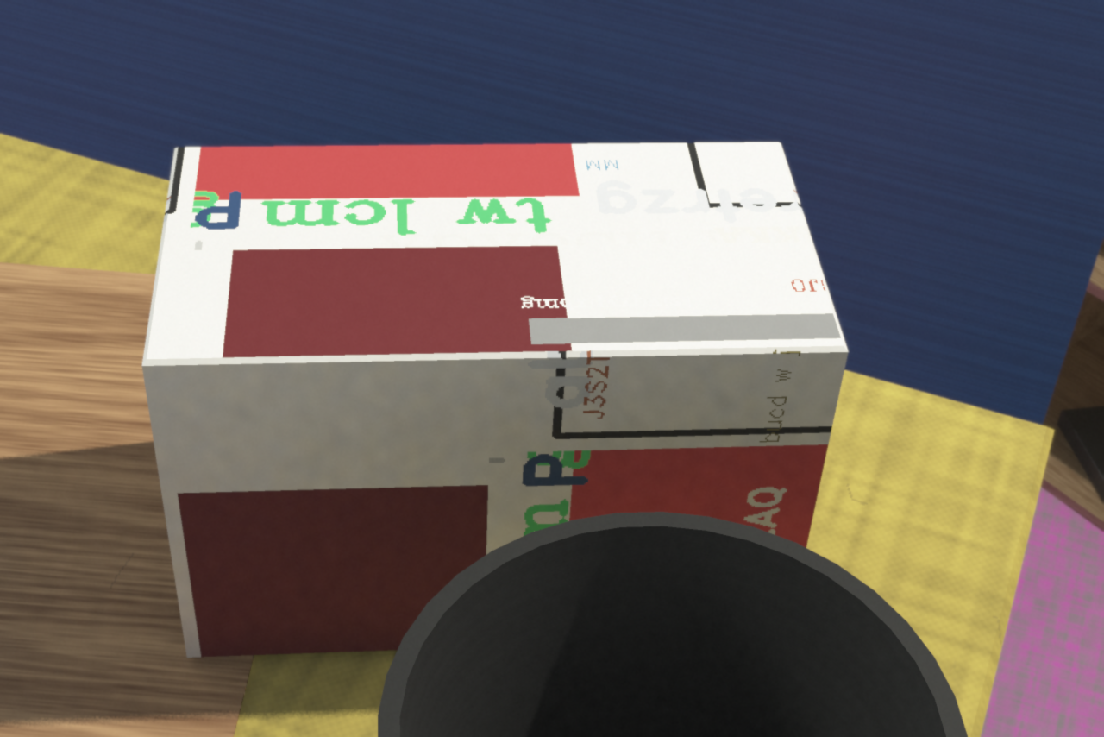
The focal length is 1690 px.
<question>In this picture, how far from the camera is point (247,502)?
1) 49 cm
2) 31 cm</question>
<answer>2)</answer>
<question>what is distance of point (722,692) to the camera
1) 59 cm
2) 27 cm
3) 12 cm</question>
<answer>2)</answer>
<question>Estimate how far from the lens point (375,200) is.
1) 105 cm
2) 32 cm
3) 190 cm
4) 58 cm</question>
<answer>2)</answer>
